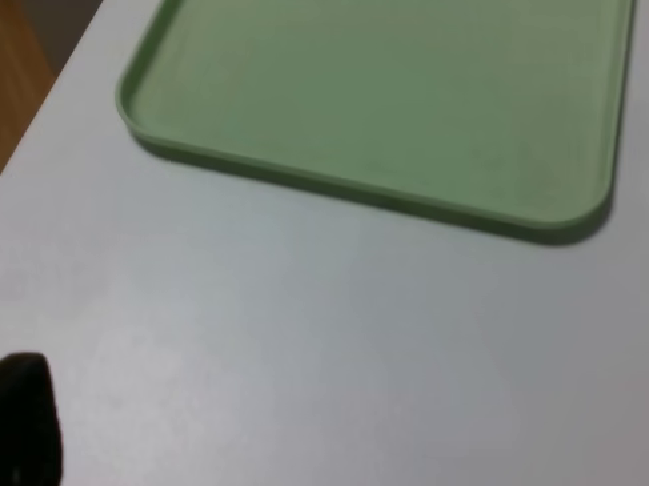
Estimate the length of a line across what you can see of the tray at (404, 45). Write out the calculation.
Physical span ≈ 27.2 cm
Edge pixels: (157, 12), (624, 64)
Span in the image = √((624 − 157)² + (64 − 12)²) = 470 px
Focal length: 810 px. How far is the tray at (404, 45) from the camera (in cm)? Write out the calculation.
Depth = focal length × physical span / span in the image = 810 × 27.2 / 470 = 46.9 cm
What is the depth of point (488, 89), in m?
0.457
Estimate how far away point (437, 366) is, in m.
0.372
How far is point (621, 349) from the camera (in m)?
0.377
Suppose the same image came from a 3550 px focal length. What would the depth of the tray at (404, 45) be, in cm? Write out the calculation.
Depth = focal length × physical span / span in the image = 3550 × 27.2 / 470 = 205.4 cm
